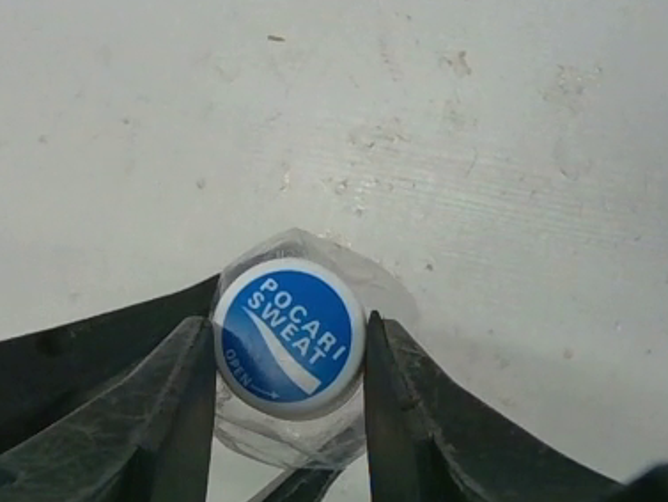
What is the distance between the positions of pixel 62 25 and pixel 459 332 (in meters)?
0.367

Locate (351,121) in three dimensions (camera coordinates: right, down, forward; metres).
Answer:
(0.011, -0.084, 0.498)

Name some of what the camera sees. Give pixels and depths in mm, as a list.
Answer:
- blue-topped cap (289, 337): 138 mm

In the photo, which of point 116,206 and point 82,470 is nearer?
point 82,470

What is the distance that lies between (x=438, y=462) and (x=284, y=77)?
1.496 ft

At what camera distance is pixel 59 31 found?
566 millimetres

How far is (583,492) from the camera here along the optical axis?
7.1 centimetres

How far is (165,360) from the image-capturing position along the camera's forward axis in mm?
115

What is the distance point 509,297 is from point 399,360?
1.182ft

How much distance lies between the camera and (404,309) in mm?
482

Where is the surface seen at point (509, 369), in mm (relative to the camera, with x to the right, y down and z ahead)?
(104, 70, 462)

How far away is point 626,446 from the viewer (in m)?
0.442

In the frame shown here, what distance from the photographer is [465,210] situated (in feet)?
1.555

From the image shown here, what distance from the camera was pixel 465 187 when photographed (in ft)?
1.557

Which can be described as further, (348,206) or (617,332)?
(348,206)

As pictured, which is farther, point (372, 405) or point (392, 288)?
point (392, 288)

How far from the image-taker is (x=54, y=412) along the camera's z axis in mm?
181

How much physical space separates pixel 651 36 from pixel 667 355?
18.3 cm
